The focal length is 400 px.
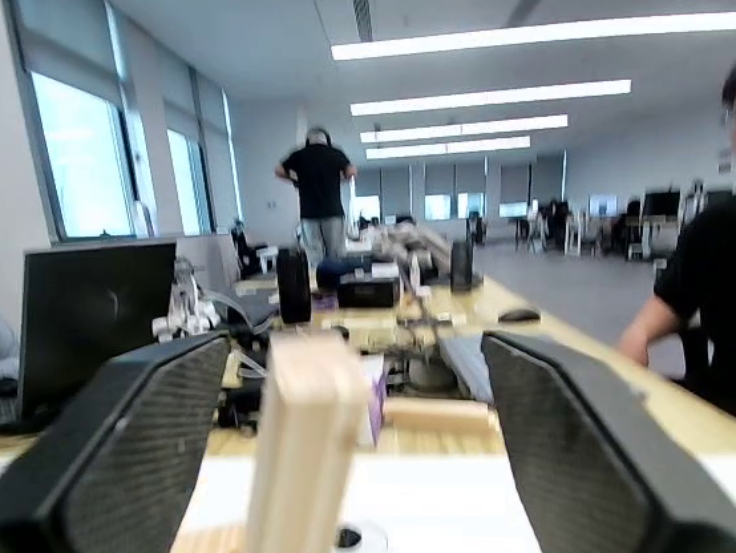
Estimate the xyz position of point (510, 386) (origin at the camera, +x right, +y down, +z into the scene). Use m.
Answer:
(0.030, 0.023, 0.084)

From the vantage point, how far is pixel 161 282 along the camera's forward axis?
806 millimetres

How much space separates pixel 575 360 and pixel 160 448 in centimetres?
7.4

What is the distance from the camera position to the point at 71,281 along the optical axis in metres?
0.58

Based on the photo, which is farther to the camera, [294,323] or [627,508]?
[294,323]

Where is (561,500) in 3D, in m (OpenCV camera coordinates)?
(0.031, 0.036, 0.063)

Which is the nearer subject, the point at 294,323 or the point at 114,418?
the point at 114,418

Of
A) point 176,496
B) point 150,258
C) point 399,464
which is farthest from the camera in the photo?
point 150,258

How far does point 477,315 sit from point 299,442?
106.3cm

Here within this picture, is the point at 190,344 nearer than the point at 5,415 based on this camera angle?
Yes

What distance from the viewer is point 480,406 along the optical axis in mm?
502

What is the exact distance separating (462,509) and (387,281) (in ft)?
3.19

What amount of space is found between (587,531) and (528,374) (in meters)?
0.03

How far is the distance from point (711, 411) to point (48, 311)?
901 millimetres

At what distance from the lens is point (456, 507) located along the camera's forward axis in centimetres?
35.1

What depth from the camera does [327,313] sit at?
4.080ft

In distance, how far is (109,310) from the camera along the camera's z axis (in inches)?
26.44

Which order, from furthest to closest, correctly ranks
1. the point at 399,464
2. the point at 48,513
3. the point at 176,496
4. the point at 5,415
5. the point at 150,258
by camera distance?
1. the point at 150,258
2. the point at 5,415
3. the point at 399,464
4. the point at 176,496
5. the point at 48,513

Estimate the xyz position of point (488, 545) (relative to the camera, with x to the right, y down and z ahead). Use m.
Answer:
(0.096, 0.215, 0.306)

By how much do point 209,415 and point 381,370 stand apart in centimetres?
46.3

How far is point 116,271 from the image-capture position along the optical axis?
0.67m

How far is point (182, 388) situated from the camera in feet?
0.24

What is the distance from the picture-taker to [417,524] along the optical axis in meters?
0.33
